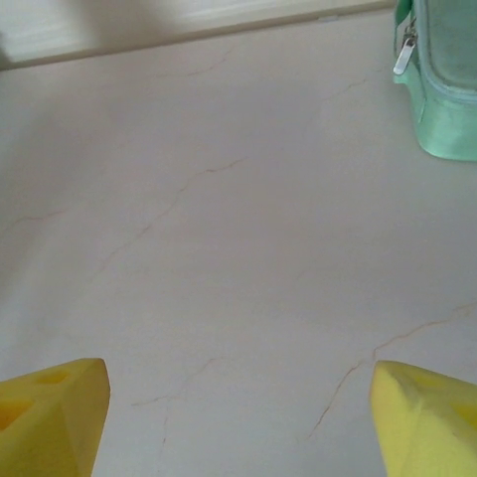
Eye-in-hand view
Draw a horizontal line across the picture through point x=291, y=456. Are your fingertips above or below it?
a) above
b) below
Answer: a
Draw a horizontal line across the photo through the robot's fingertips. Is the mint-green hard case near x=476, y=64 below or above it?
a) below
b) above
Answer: b
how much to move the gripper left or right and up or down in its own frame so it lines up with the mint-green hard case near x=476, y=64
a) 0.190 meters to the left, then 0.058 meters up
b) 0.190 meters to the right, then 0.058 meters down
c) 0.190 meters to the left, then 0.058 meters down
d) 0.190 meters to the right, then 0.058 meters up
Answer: d
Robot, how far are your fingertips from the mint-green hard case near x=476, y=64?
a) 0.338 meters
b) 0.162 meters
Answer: a
